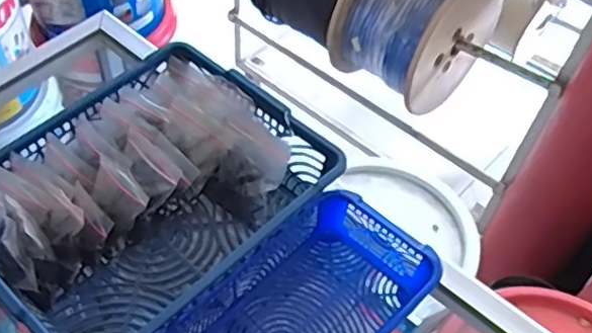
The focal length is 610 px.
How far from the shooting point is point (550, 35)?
213.6 centimetres

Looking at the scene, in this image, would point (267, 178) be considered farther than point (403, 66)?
No

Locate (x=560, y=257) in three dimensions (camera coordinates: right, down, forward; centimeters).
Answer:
(59.9, 21.4, 146.6)

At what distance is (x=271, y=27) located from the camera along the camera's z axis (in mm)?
2187

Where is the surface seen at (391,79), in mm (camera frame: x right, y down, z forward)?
(215, -200, 1480)

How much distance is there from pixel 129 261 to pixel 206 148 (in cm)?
12.9

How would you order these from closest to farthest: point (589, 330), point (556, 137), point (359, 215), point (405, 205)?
point (359, 215), point (589, 330), point (405, 205), point (556, 137)

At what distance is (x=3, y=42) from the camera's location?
1000mm

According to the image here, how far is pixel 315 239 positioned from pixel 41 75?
1.335ft

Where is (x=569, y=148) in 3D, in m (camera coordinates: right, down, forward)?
(0.570, -0.034, 1.371)

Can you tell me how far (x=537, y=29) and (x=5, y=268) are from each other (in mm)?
1944

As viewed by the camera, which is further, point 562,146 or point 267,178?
point 562,146

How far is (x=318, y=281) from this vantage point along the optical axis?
0.55 metres

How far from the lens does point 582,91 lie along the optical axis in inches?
50.78

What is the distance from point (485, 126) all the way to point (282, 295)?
1.87m

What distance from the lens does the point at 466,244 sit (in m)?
1.00

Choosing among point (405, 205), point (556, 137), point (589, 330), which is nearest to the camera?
point (589, 330)

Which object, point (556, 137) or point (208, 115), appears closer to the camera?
point (208, 115)

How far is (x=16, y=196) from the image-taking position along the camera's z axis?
50.0 centimetres

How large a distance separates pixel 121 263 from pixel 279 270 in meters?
0.15

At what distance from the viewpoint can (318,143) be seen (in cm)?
54.8

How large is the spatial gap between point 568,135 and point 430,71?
0.31 metres

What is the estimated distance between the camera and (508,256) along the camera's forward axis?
1.55m
